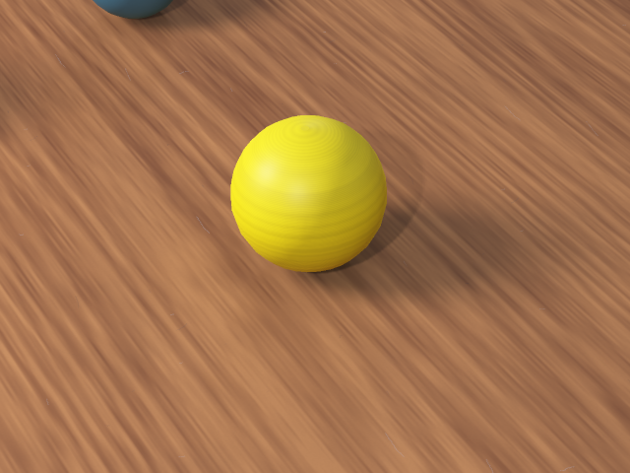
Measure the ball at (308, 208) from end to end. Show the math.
Actual size ≈ 6.5 cm
Endpoints: (308, 115), (308, 271)
Size in pixels = 271 - 115 = 156 px
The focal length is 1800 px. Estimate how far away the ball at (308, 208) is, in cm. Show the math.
Depth = focal length × actual size / size in pixels = 1800 × 6.5 / 156 = 75.0 cm
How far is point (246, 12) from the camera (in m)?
0.957
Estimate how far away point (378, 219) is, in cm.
75.4
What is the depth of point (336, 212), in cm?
73.5
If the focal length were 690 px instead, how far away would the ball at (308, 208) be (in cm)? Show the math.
Depth = focal length × actual size / size in pixels = 690 × 6.5 / 156 = 28.8 cm
